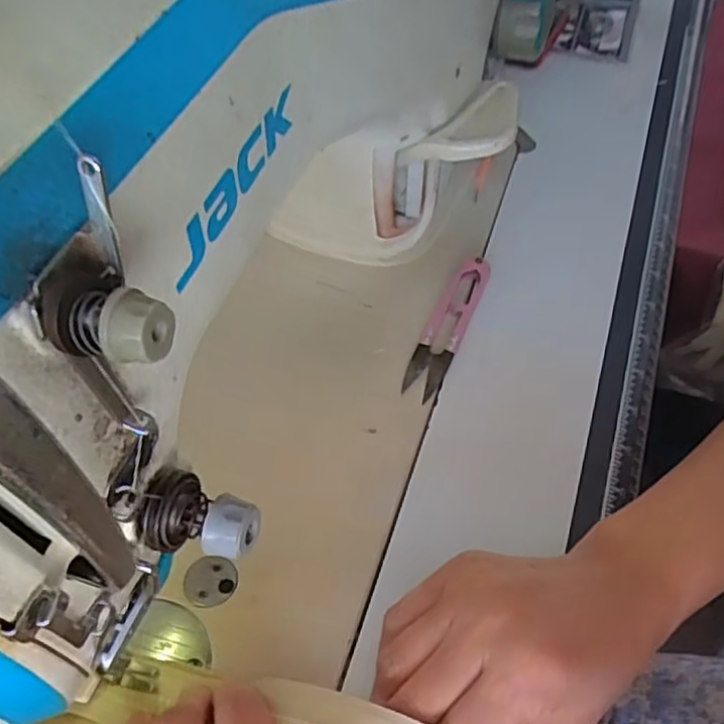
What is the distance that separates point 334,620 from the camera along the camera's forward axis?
0.966ft

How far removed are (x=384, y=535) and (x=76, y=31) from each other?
23.0cm

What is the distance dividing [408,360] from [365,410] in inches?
1.54

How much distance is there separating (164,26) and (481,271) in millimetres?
262

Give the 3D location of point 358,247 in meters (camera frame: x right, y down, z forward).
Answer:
(-0.001, -0.065, 0.423)

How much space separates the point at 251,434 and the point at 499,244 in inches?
7.65

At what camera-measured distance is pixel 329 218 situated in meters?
0.414

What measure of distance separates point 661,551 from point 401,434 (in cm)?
14.3

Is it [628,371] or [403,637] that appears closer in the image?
[403,637]

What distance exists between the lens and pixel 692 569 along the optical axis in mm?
253

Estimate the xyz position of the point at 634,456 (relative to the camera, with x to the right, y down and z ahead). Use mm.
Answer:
(143, 50, 343)

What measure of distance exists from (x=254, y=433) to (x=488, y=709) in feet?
0.620

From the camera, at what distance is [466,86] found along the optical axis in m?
0.343

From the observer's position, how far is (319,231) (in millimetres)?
425

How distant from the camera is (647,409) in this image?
14.34 inches

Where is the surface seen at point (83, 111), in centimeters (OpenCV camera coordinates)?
(-5.8, -5.1, 15.6)

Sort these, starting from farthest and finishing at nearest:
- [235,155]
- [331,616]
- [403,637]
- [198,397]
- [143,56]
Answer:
1. [198,397]
2. [331,616]
3. [403,637]
4. [235,155]
5. [143,56]

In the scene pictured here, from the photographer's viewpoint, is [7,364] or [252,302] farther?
[252,302]

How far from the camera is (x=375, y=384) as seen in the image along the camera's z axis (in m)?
0.368

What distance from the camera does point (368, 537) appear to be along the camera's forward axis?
31.9 centimetres

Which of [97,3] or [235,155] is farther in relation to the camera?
[235,155]

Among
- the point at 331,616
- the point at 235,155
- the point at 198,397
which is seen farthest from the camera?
the point at 198,397

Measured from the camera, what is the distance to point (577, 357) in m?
0.380
